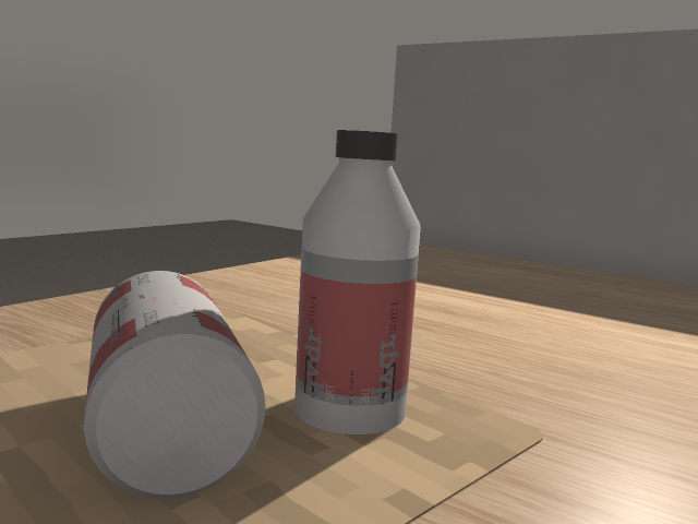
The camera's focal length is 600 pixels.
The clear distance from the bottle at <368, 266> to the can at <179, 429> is 3 centimetres.
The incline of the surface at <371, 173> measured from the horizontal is 60 deg.
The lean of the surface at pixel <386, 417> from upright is 0 deg.
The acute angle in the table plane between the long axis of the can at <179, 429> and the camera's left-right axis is 69 deg.
